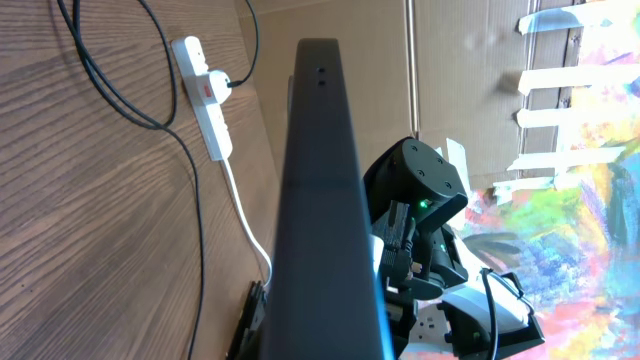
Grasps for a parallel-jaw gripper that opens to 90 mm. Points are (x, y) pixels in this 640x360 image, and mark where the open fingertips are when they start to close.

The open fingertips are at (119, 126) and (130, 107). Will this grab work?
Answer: Yes

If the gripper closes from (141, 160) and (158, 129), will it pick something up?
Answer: No

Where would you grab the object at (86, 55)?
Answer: [[130, 143], [148, 111]]

